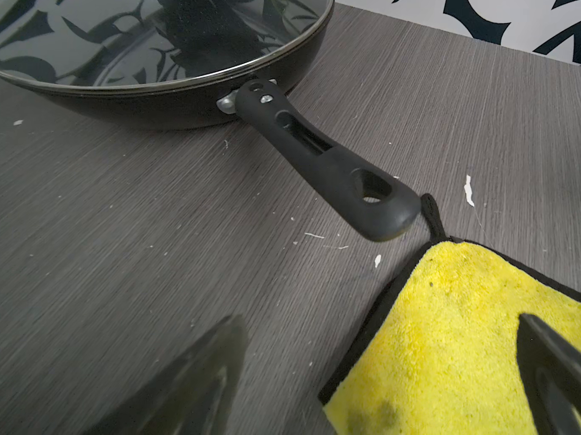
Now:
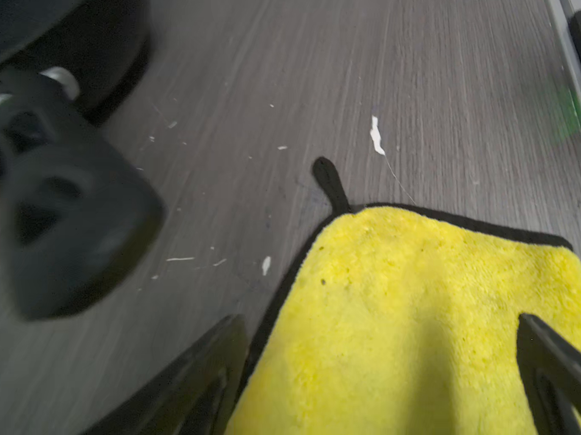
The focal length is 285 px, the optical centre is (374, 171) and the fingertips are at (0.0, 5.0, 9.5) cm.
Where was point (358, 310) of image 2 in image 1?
[453, 313]
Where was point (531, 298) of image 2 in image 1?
out of view
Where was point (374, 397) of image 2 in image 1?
[462, 379]
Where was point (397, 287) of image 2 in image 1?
[485, 306]
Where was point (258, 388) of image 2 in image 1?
[380, 343]
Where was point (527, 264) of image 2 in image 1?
out of view
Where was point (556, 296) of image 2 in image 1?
out of view
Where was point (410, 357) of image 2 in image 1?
[491, 359]
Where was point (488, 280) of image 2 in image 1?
[554, 323]
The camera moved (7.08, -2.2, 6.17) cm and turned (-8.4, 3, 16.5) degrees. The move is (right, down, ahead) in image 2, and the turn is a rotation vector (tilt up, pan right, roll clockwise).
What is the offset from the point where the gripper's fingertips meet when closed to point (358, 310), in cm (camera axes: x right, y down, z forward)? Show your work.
Match in image 1: (453, 313)
Lens distortion: small
With the camera's turn undone = (453, 313) rotated by (8.4, -3, -16.5) degrees = (462, 239)
Shift in x = 462 - 358 = 104 px
Pixels from centre = 462 - 374 = 88 px
Depth = (focal length · move right - pixels from centre · move ahead) / shift = (285 · 7.08 - 88 · 6.17) / 104 = (2017.8 - 542.96) / 104 = 1474.84 / 104 = 14.2 cm
Right of the camera ≈ -0.8 cm
Down from the camera ≈ 6.5 cm
From the fingertips = (right, down, depth) - fingertips = (-0.8, 6.5, 14.2) - (0.0, 5.0, 9.5) = (-0.8, 1.5, 4.7) cm
Is that point where the fingertips would close? no
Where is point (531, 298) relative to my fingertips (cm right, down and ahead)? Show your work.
Match in image 1: out of view, so can't triangulate
Depth ≈ 13.8 cm
Right of the camera ≈ 7.6 cm
Down from the camera ≈ 5.8 cm
From the fingertips = (right, down, depth) - fingertips = (7.6, 5.8, 13.8) - (0.0, 5.0, 9.5) = (7.6, 0.8, 4.3) cm
Is that point where the fingertips would close? no
